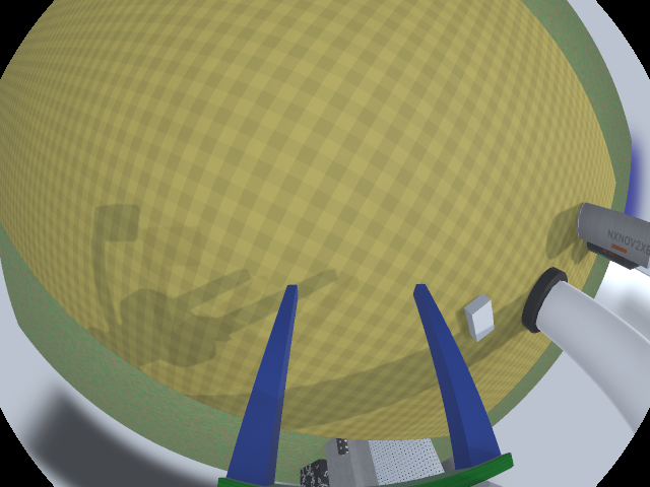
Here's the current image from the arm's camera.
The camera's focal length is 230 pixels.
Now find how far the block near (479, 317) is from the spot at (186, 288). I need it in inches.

Approximately 10.0 inches

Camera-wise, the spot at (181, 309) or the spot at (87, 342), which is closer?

The spot at (181, 309)

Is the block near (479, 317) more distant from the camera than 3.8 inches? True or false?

True

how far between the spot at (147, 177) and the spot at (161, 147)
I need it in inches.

Approximately 0.9 inches

